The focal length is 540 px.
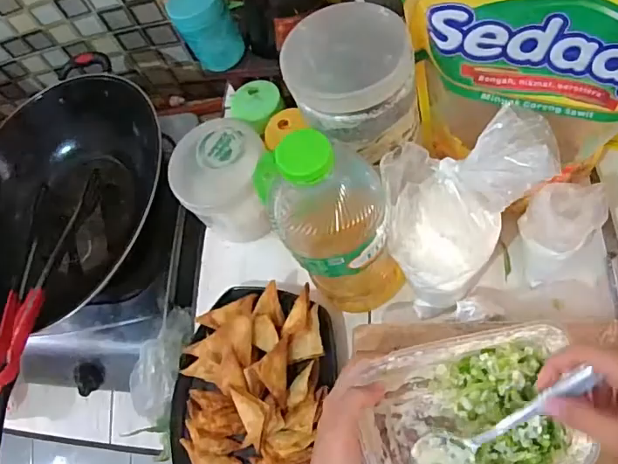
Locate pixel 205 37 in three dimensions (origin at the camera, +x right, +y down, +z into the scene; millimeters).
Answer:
(-99, -178, 464)

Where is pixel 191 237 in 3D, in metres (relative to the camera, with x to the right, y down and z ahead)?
(-0.155, 0.003, 0.697)

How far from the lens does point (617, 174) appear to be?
49.9 centimetres

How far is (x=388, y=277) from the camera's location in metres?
0.463

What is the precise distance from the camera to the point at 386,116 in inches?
14.59

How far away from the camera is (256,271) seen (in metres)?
0.542

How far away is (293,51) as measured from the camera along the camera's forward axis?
360mm

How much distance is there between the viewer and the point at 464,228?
0.406 metres

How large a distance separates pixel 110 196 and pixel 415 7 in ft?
1.617

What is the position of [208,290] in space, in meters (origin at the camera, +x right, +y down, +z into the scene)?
(-0.105, 0.058, 0.552)

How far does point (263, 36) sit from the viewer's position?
492 mm

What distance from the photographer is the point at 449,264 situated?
16.40 inches

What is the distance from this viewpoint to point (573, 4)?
28.6 centimetres
